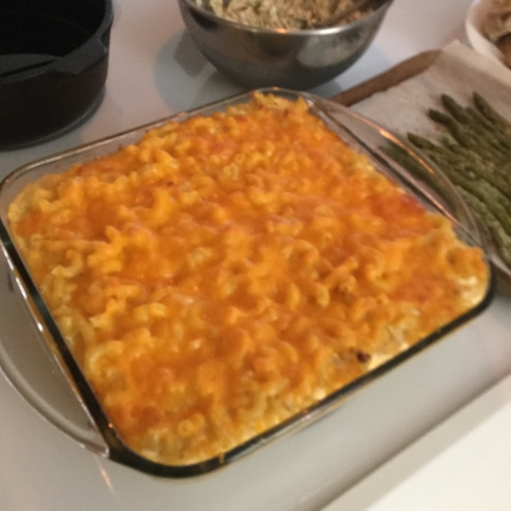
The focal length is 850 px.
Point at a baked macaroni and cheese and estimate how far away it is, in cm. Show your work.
Location: (237, 273)
Edge pixels: (39, 287), (482, 253)
Size in pixels = sqrt((482 - 39)^2 + (287 - 253)^2) = 444 px
Real size ≈ 22.5 cm
Depth = focal length * real size / size in pixels = 850 * 22.5 / 444 = 43.1 cm
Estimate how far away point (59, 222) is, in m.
0.44
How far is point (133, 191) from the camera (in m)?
0.46
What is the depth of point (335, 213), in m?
0.46
